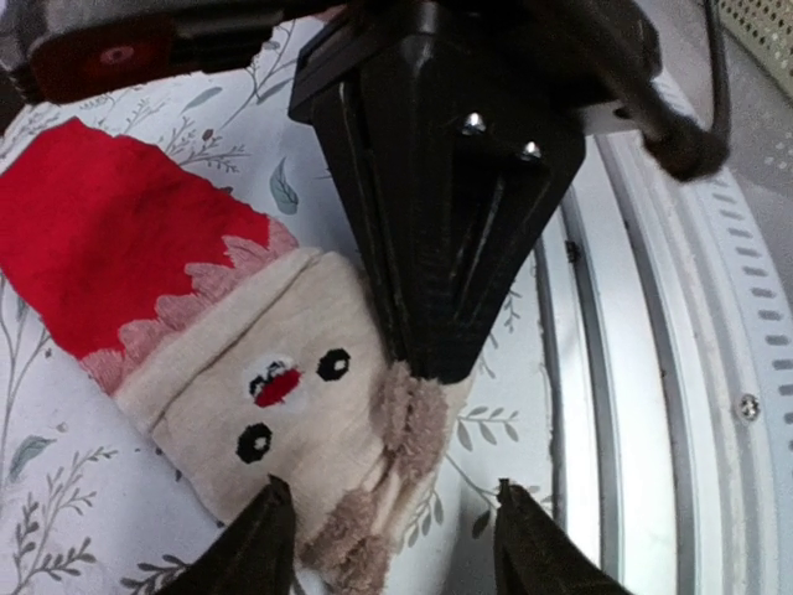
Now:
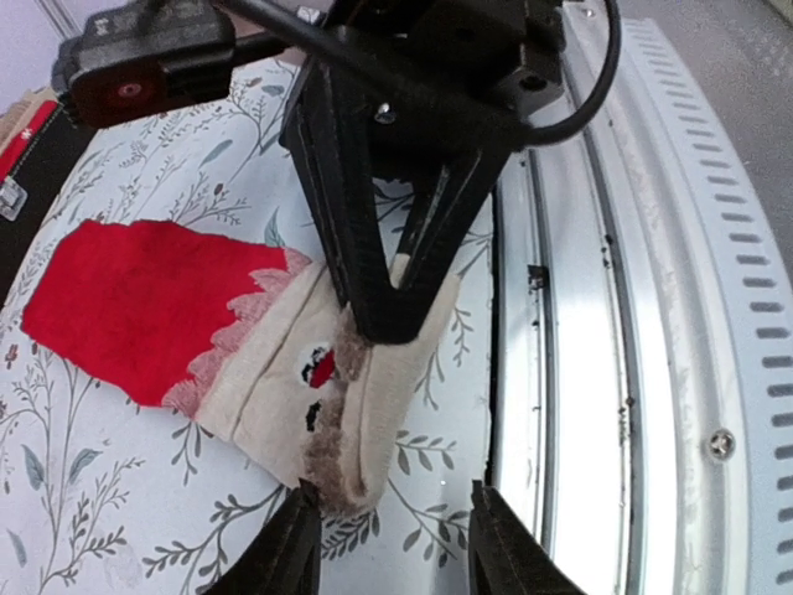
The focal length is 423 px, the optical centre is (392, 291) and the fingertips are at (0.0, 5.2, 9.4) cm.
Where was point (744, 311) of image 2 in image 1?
[747, 295]
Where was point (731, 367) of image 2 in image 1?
[745, 343]
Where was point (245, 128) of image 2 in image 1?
[238, 77]
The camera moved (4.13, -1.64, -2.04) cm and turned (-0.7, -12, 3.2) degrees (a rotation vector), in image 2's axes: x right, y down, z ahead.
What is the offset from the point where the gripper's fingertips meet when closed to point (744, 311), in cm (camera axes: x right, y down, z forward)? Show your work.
Same point in image 1: (747, 295)
Lens distortion: too large to triangulate
Depth ≈ 12.1 cm
Right of the camera ≈ 13.2 cm
Down from the camera ≈ 0.8 cm
Offset = (right, down, depth) − fingertips = (13.2, 0.8, 12.1) − (0.0, 5.2, 9.4) = (13.2, -4.4, 2.7) cm
Between the fingers? no
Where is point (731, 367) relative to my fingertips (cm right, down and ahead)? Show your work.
Same point in image 1: (745, 343)
Lens distortion: too large to triangulate
Depth ≈ 11.3 cm
Right of the camera ≈ 11.8 cm
Down from the camera ≈ 2.6 cm
Offset = (right, down, depth) − fingertips = (11.8, 2.6, 11.3) − (0.0, 5.2, 9.4) = (11.8, -2.6, 1.9) cm
Between the fingers? no
